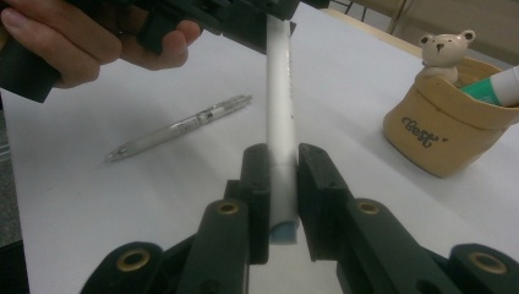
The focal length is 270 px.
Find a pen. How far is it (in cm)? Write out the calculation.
Location: (236, 102)
Opposite edges: (105, 159), (251, 97)
Size in pixels = √((251 − 105)² + (159 − 97)²) = 159 px
Physical size ≈ 14.7 cm
Depth = focal length × physical size ÷ size in pixels = 270 × 14.7 ÷ 159 = 25.0 cm
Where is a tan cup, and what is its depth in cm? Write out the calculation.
Location: (443, 126)
Opposite edges: (420, 80), (486, 150)
Size in pixels = √((486 − 420)² + (150 − 80)²) = 96 px
Physical size ≈ 7.5 cm
Depth = focal length × physical size ÷ size in pixels = 270 × 7.5 ÷ 96 = 21.1 cm
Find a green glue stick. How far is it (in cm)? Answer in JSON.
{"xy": [496, 90], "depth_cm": 19.1}
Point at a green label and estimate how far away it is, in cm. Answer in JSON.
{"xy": [480, 90], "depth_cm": 19.8}
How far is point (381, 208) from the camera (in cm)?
6.6
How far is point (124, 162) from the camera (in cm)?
21.4
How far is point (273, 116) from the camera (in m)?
0.096
